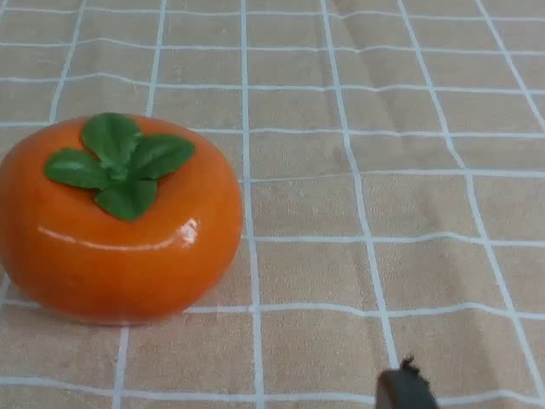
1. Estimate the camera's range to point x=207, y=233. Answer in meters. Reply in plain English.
I'd say 0.262 m.
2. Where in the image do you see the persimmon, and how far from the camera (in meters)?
x=116, y=235, 0.250 m
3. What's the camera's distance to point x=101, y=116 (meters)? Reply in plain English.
Maybe 0.282 m.
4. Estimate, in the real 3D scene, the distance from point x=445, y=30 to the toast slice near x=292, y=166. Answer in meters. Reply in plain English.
I can't answer that: there isn't a toast slice in the photo.
